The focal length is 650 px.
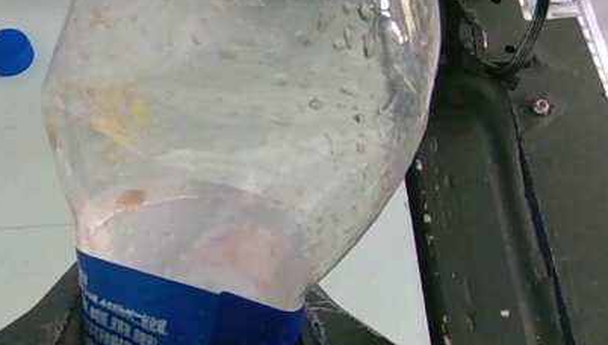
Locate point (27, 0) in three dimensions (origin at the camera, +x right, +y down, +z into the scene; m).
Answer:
(-0.187, -0.117, 0.420)

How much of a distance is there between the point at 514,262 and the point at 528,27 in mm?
149

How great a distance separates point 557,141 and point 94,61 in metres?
0.342

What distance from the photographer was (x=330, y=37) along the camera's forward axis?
0.092 meters

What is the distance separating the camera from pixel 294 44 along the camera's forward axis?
92mm

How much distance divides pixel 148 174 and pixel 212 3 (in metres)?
0.026

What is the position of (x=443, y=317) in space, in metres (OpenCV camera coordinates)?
(0.068, 0.072, 0.336)

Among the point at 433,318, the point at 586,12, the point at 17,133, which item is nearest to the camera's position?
the point at 433,318

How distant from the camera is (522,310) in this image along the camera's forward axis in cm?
34.1

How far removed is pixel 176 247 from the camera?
9.3 centimetres

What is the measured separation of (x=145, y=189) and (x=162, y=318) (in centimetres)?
1.9

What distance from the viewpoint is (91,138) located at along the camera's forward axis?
97 millimetres

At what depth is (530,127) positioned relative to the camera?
0.395m

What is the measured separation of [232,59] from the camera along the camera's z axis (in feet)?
0.305

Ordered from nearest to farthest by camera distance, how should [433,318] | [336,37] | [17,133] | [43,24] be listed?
1. [336,37]
2. [433,318]
3. [17,133]
4. [43,24]

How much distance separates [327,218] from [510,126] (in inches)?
12.75

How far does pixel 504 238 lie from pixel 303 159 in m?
0.289

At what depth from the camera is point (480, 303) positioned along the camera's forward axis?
341 mm

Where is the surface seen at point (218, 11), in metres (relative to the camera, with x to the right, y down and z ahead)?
(-0.013, -0.023, 0.093)

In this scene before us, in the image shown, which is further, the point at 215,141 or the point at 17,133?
the point at 17,133

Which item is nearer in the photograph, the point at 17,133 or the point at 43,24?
the point at 17,133

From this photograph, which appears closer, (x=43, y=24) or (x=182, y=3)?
(x=182, y=3)

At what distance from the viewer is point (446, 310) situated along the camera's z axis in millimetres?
338
